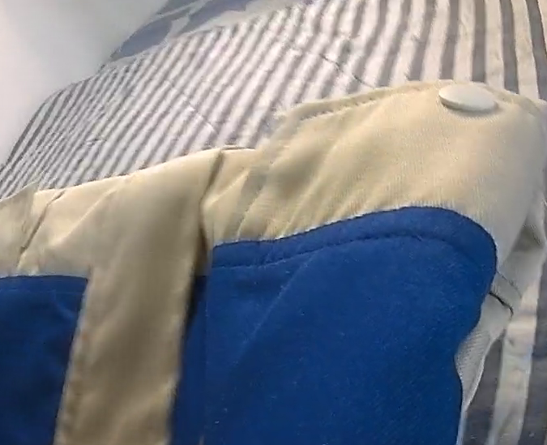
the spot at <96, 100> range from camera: 22.3 inches
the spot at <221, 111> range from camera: 15.2 inches
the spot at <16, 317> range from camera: 7.7 inches
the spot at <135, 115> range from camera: 18.4 inches
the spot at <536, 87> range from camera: 10.0 inches
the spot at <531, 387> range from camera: 5.8 inches
